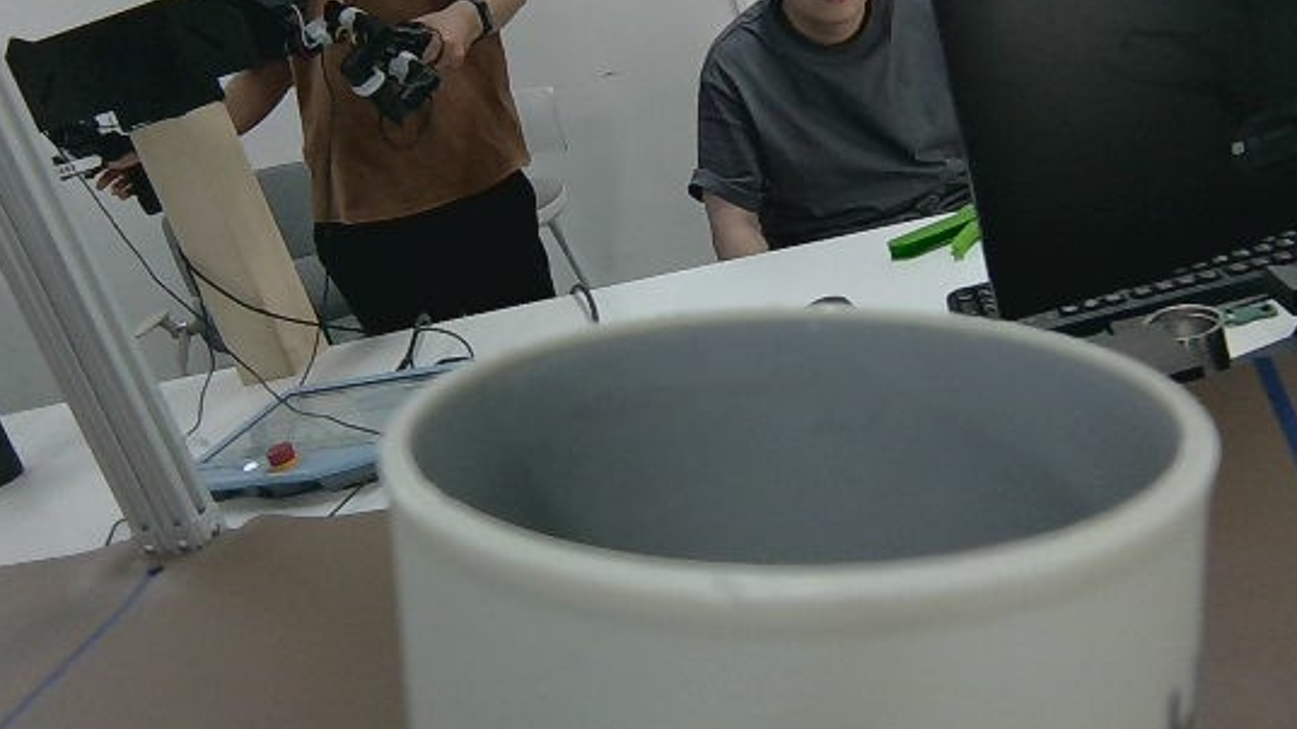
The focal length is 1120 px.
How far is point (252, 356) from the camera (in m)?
1.595
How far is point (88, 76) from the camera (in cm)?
149.6
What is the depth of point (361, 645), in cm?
68.5
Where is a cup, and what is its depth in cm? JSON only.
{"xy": [815, 553], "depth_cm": 15.6}
